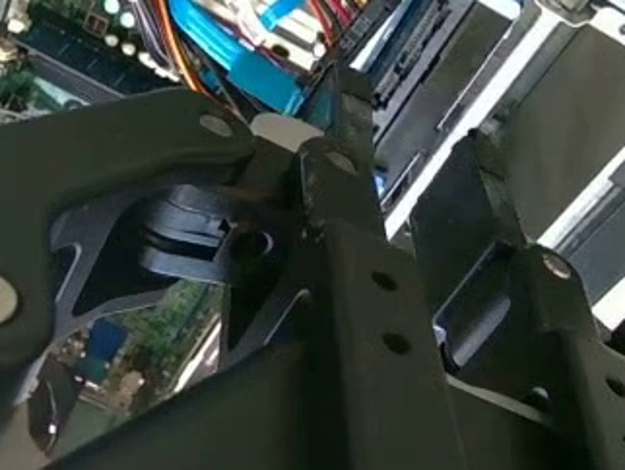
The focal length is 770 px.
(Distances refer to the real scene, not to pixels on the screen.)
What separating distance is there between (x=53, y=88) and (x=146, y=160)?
0.332 metres

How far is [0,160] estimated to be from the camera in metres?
0.088

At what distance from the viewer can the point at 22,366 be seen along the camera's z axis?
0.230 ft

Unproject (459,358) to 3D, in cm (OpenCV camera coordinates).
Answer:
(2.4, 2.0, 12.8)

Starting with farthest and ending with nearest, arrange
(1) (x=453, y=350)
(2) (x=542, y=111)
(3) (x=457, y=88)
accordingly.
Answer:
(2) (x=542, y=111) > (3) (x=457, y=88) > (1) (x=453, y=350)

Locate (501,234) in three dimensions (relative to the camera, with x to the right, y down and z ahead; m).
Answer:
(0.032, 0.000, 0.129)

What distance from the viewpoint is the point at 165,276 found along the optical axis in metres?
0.114

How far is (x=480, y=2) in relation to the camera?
0.210 meters

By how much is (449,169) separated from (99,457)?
4.11 inches

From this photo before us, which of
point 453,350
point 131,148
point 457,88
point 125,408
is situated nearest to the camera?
point 131,148

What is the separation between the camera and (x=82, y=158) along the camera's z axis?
94mm

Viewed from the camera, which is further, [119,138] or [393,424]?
[119,138]

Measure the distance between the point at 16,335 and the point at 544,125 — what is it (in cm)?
30.1

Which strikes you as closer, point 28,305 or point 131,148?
point 28,305

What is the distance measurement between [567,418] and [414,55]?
151mm

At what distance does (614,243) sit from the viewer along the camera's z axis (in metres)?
0.227

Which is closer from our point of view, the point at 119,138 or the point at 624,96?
the point at 119,138

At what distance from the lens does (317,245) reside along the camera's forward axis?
9.8 cm

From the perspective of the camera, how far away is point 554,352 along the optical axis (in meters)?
0.102

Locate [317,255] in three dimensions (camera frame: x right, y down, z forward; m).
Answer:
(0.001, 0.002, 0.097)

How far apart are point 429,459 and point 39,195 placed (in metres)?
0.050

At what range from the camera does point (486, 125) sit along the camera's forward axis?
0.398m
